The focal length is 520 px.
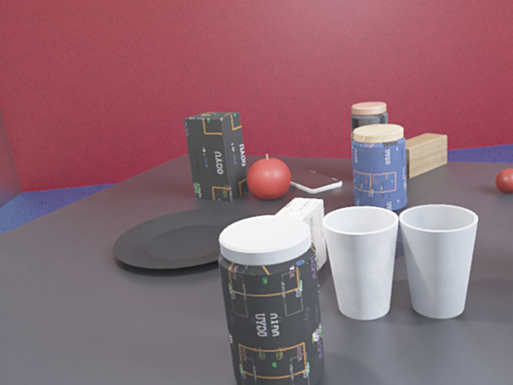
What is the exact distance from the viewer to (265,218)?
48.7cm

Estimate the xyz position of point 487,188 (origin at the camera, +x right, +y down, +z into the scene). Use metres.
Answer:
(0.411, -0.006, 0.925)

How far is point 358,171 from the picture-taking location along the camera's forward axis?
85.9cm

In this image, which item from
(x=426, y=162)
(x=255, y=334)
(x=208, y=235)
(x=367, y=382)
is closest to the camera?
(x=255, y=334)

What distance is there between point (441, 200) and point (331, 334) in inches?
17.39

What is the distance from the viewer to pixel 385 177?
83.9cm

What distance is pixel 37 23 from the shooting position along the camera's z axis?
12.599ft

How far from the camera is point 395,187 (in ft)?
2.780

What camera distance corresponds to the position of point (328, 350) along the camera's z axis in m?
0.527

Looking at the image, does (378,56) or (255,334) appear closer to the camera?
(255,334)

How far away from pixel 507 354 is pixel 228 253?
28.5 cm

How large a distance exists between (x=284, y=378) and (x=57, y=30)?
155.77 inches

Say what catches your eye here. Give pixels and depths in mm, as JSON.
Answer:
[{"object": "plate", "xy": [177, 238], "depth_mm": 845}, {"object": "jar", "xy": [379, 167], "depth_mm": 835}]

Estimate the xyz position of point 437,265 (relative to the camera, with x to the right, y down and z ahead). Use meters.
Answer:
(0.185, 0.075, 0.533)

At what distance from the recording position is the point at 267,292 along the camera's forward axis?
428mm

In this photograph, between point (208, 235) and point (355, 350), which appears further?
point (208, 235)

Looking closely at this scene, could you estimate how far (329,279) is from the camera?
0.668 metres

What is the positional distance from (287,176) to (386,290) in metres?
0.436
